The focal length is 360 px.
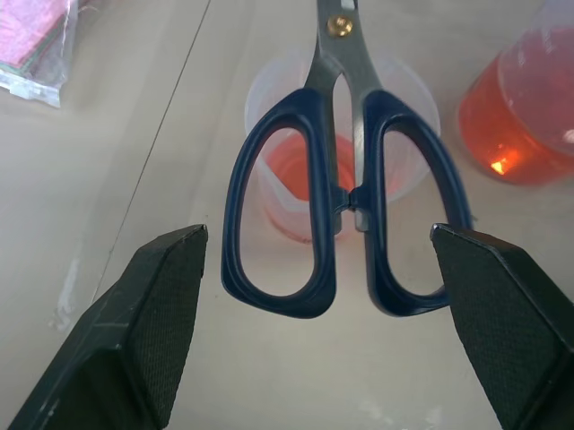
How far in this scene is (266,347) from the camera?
186 millimetres

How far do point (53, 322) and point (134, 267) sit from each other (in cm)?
15.9

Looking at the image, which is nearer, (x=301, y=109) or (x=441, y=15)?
(x=301, y=109)

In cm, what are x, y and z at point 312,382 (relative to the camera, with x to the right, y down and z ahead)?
(1.3, 8.8, 18.4)

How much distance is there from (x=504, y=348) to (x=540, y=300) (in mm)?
13

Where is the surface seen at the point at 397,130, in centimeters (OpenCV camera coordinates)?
(3.5, -2.7, 11.2)

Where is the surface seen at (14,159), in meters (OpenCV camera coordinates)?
(-0.166, -0.034, 0.212)

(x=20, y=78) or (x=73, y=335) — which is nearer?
(x=73, y=335)

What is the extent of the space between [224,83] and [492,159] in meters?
0.177

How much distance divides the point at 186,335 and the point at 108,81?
212 millimetres

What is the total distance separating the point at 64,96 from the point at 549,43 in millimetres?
286

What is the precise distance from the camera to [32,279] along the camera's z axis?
194 mm

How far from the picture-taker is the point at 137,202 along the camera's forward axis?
0.211 m

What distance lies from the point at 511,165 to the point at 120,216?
0.232 m

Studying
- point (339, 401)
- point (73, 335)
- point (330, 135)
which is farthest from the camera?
point (339, 401)

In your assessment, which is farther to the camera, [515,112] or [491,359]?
[515,112]

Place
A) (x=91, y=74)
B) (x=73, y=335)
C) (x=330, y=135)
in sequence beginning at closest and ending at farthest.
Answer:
(x=73, y=335) → (x=330, y=135) → (x=91, y=74)

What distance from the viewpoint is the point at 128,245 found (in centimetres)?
20.3

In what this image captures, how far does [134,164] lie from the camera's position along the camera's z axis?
217mm

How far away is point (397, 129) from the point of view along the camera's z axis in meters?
0.112

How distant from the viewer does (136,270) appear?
6.9 centimetres

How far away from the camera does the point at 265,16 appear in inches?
9.99

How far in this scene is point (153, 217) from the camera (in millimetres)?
209
